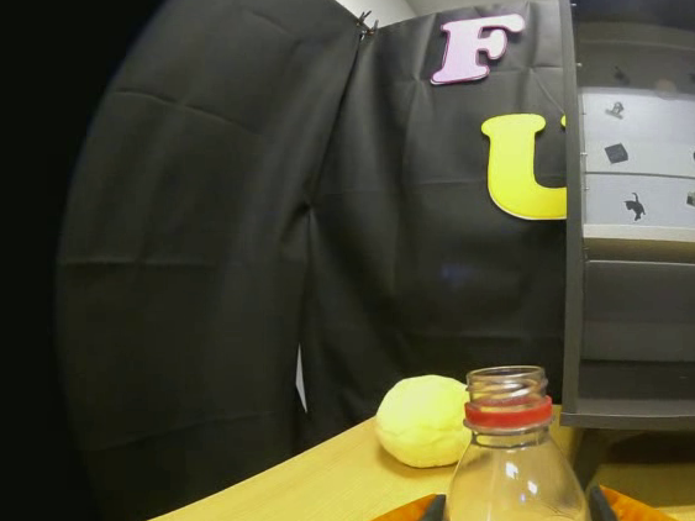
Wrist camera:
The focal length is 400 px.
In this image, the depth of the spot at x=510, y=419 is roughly 4 inches.
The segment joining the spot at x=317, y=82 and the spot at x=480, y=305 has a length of 39 inches.
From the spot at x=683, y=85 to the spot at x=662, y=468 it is 31 inches.
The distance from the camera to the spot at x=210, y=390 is 34 inches.
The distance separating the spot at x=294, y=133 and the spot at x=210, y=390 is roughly 32 inches.
